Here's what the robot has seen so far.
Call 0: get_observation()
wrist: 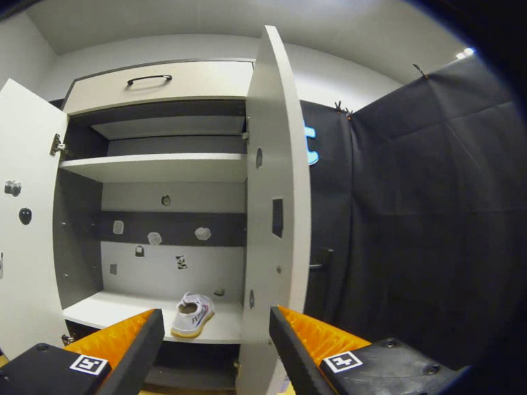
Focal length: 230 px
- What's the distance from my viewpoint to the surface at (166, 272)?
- 64.2 cm
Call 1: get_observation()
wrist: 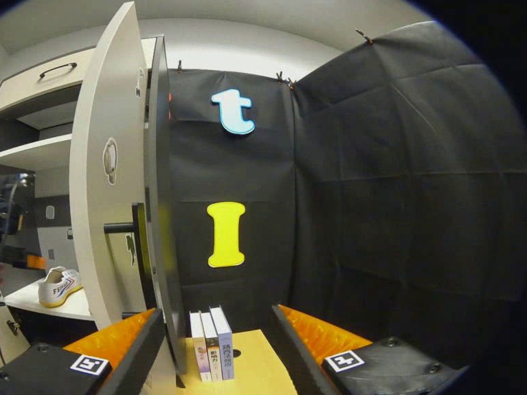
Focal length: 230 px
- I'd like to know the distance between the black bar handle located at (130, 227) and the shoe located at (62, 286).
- 47.8 cm
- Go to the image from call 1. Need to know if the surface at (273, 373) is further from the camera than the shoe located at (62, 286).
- yes
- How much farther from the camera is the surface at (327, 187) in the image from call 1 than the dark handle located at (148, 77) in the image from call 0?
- 52.1 cm
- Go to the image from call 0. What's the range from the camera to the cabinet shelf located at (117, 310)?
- 43.6 cm
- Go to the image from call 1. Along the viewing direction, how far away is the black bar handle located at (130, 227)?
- 15.8 cm
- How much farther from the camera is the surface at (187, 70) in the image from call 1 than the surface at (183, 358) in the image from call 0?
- 47.2 cm
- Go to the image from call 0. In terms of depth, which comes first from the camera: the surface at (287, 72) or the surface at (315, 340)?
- the surface at (315, 340)
